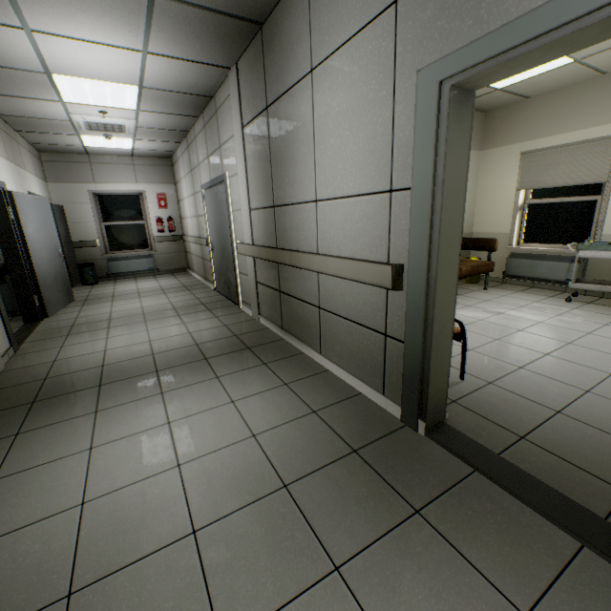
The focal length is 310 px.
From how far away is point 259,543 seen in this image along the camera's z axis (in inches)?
56.6

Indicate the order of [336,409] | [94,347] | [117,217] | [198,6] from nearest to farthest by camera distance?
[336,409] < [198,6] < [94,347] < [117,217]

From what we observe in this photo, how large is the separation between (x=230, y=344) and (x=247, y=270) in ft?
4.29

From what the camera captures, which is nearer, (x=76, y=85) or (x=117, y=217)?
(x=76, y=85)

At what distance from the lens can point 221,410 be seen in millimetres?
2473

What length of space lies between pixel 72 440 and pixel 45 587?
1087 millimetres

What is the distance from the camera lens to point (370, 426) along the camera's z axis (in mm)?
2199

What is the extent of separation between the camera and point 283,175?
3.20 metres

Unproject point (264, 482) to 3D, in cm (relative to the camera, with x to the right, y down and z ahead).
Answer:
(-24, 103, 177)

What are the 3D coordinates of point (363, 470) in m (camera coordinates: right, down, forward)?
(0.34, 0.98, 1.82)

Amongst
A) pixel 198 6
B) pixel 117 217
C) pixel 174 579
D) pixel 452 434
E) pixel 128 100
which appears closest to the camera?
pixel 174 579

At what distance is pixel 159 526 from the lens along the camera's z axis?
154cm

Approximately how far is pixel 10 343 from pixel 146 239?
5965mm

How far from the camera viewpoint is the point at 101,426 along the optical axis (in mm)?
2340

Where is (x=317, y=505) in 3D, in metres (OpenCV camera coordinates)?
(0.06, 1.06, 1.61)

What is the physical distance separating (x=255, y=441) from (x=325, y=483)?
1.92 ft

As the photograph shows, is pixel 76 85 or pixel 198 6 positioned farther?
pixel 76 85

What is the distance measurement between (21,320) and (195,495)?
558 centimetres

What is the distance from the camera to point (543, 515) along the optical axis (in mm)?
1492

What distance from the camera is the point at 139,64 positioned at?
3604 millimetres

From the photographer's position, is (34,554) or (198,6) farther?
(198,6)

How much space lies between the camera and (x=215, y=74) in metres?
3.95

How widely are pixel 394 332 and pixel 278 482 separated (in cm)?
122
